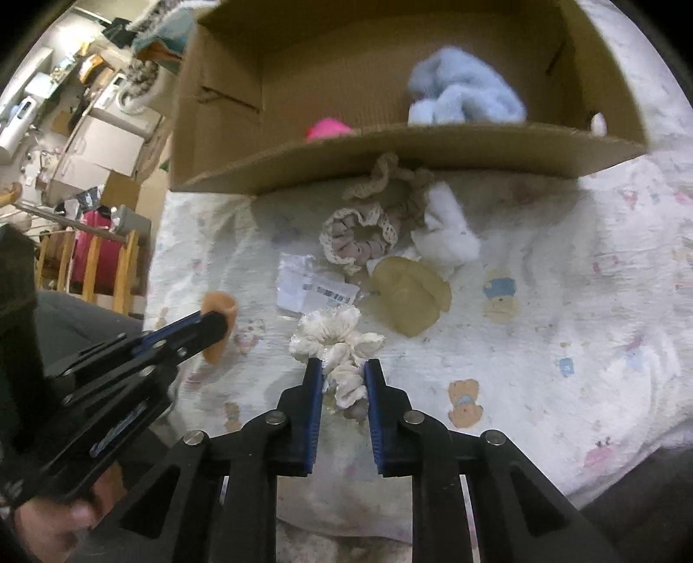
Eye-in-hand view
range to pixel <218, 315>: 150 mm
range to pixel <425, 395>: 139 mm
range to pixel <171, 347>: 113 mm
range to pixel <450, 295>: 147 mm
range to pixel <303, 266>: 186 mm
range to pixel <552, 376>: 107 mm
